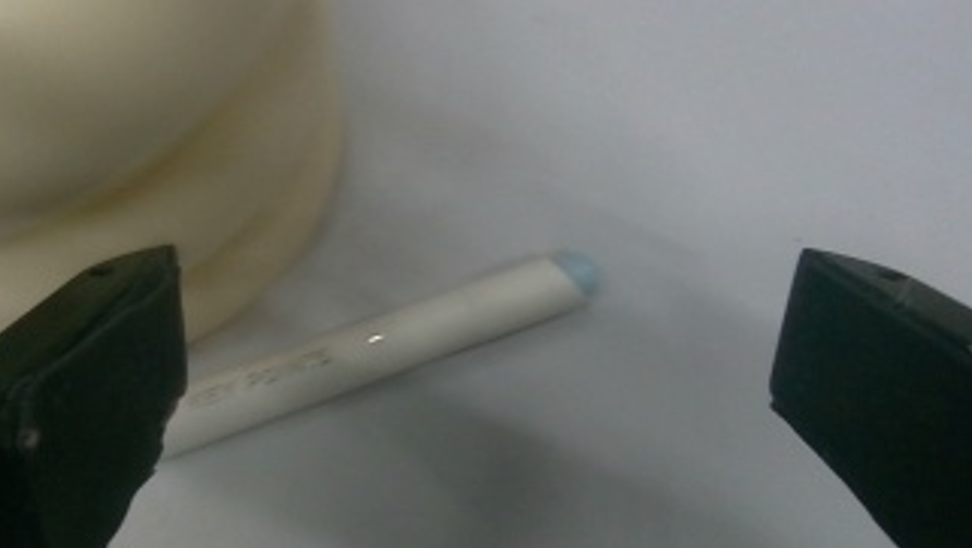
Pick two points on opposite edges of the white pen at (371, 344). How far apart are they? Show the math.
Actual size ≈ 1.2 cm
Opposite edges: (363, 321), (383, 375)
Apparent size = √((383 - 363)² + (375 - 321)²) = 58 px
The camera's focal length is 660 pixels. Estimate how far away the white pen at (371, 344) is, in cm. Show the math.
Distance = focal length · actual size / apparent size = 660 · 1.2 / 58 = 13.7 cm
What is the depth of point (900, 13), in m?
0.181
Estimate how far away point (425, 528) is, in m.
0.131
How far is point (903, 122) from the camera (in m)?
0.169
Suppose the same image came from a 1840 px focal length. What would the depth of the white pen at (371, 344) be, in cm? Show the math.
Distance = focal length · actual size / apparent size = 1840 · 1.2 / 58 = 38.1 cm
